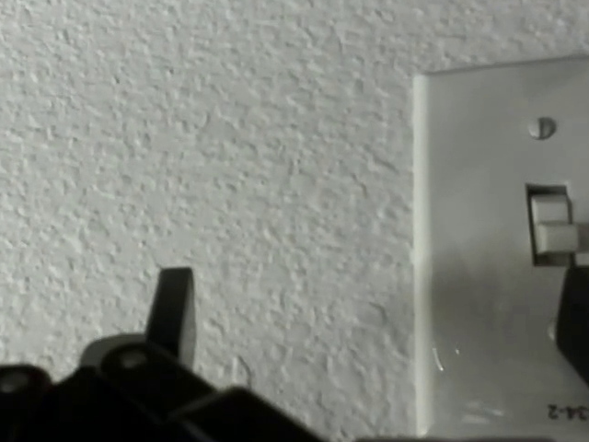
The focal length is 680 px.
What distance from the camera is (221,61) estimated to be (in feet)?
0.78

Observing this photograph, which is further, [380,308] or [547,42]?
[547,42]

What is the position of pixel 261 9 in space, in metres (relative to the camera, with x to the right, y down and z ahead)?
(-0.012, -0.077, 0.245)

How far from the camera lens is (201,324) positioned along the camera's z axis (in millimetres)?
190

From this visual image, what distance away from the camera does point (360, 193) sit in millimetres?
200

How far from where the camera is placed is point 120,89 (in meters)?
0.24

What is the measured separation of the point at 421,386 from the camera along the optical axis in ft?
0.55

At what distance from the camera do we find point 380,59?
222 millimetres

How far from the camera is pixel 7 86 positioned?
0.26 metres

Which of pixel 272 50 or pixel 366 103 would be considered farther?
pixel 272 50

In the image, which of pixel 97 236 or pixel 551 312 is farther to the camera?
pixel 97 236

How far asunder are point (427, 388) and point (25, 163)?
0.520ft

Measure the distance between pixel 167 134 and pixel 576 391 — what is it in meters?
0.14

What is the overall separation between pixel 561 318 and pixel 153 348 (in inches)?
3.90

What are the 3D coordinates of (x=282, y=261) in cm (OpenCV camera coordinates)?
(-0.4, 1.2, 19.4)

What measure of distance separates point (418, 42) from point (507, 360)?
0.355ft

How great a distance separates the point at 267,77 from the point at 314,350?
0.10 m

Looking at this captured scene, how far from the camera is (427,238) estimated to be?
0.18 meters

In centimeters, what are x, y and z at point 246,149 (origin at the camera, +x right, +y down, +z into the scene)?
(-1.6, -2.3, 21.7)

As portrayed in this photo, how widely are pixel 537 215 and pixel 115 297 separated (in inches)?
4.76

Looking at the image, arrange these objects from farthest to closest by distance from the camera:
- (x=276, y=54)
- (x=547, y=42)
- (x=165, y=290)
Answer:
(x=276, y=54)
(x=547, y=42)
(x=165, y=290)

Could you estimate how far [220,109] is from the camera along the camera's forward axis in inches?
8.95

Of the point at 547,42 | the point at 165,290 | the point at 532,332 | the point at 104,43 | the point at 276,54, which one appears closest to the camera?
the point at 165,290
